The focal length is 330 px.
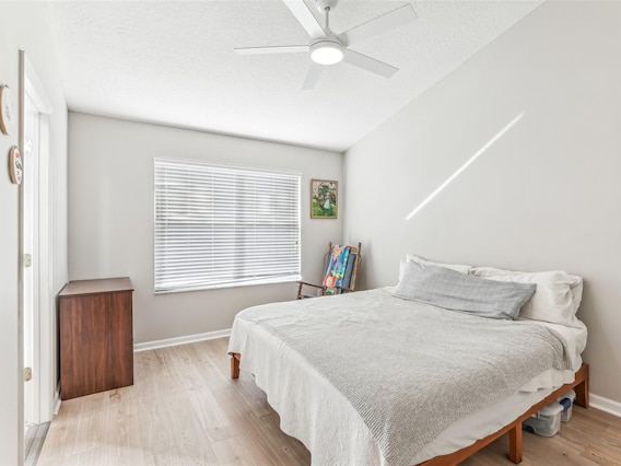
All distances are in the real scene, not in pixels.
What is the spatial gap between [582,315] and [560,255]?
1.51 feet

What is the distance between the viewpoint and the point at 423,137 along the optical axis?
352 cm

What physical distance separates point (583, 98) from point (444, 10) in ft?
3.97

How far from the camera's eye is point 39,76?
1.85m

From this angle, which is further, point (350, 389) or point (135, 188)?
point (135, 188)

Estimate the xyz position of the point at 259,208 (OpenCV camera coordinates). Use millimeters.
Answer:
(-627, -306, 4157)

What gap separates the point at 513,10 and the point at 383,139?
68.4 inches

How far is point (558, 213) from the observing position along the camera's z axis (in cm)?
250

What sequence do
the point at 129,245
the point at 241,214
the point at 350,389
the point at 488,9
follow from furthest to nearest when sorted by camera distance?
the point at 241,214 > the point at 129,245 > the point at 488,9 > the point at 350,389

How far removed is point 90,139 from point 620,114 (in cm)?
431

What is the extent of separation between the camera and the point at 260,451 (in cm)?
190

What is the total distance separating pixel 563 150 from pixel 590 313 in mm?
1225

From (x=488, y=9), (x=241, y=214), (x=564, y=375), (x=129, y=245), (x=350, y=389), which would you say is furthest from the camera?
(x=241, y=214)

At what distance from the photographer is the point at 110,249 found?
130 inches

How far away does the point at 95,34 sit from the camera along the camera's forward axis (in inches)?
90.6

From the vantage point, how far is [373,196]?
4221 millimetres

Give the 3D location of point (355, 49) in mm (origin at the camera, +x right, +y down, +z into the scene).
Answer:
(378, -1512, 2733)

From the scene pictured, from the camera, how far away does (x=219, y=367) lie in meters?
3.05

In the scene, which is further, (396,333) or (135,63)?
(135,63)

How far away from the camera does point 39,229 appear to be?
2.19 meters

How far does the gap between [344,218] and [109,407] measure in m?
3.34

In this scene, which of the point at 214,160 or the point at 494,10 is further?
the point at 214,160

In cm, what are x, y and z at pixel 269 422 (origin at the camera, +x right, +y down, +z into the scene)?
(-26, 123, 217)
